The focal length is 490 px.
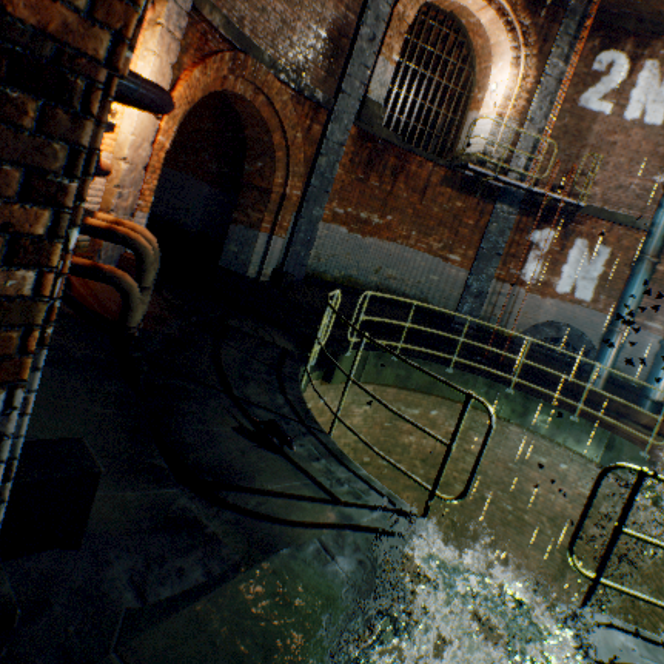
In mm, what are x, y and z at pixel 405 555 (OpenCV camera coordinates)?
(610, 1775, 4092)

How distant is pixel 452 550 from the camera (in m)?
12.2

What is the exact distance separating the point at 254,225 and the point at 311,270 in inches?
81.1

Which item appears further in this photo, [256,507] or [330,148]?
[330,148]

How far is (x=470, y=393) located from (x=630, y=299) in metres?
10.4

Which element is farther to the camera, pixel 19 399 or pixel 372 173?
pixel 372 173

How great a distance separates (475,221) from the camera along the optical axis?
1373cm

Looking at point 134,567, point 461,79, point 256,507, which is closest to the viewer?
point 134,567

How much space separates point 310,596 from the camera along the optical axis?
3346 millimetres

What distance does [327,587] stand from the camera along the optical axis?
3474 mm

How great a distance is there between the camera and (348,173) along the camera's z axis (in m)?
12.3

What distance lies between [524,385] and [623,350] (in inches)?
137

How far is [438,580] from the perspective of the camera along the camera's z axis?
12.4 metres

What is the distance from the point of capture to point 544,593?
36.6 ft

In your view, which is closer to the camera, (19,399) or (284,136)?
(19,399)

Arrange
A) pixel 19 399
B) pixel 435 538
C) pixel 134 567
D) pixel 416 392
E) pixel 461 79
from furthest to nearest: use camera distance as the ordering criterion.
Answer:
1. pixel 461 79
2. pixel 416 392
3. pixel 435 538
4. pixel 134 567
5. pixel 19 399

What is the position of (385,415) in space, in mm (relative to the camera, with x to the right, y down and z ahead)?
(1274, 1862, 11428)

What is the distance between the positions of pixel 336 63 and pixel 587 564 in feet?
40.2

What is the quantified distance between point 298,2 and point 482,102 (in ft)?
25.4

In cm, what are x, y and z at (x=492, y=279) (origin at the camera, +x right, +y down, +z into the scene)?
(464, -154, 1386)

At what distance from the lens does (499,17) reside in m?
12.4

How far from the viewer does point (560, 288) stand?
1360 centimetres

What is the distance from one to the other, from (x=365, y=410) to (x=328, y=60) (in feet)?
26.1
